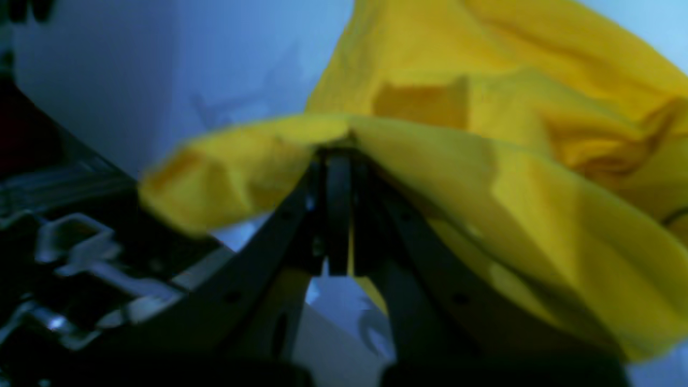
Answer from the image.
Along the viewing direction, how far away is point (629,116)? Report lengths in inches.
5.0 inches
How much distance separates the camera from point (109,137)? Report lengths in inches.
16.7 inches
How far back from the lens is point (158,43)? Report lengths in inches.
11.6 inches
